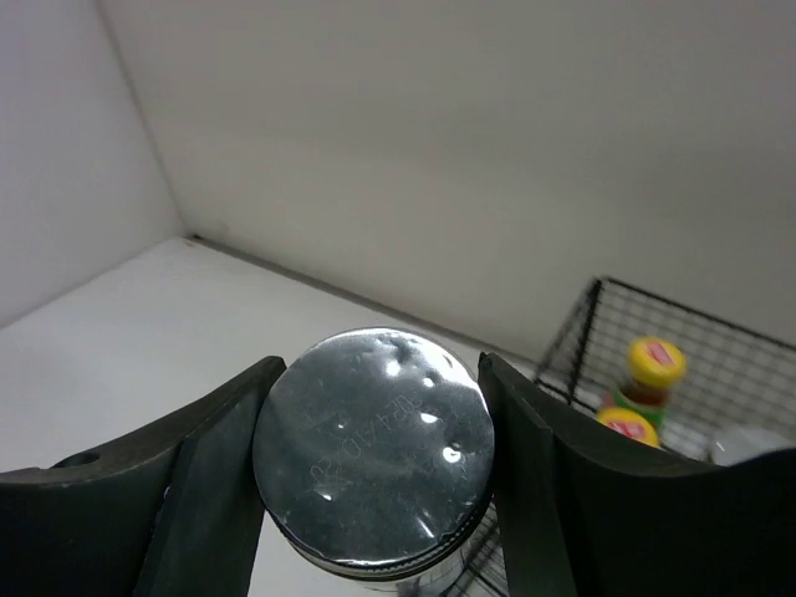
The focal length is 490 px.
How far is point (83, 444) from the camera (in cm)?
53.9
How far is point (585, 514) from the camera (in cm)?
6.7
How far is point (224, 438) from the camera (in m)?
0.10
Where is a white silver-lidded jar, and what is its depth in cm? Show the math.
Location: (374, 447)
Opposite edges: (331, 571), (421, 336)
Size in the image = √((421 - 331)² + (571 - 336)²) = 252 px
True size ≈ 5.6 cm
Distance from the camera = focal length · true size / size in the image = 490 · 5.6 / 252 = 10.9 cm
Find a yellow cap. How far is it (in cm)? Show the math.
Location: (656, 361)
Opposite edges: (629, 362), (685, 362)
Size in the image = 685 - 629 = 56 px
True size ≈ 3.3 cm
Distance from the camera = focal length · true size / size in the image = 490 · 3.3 / 56 = 28.9 cm
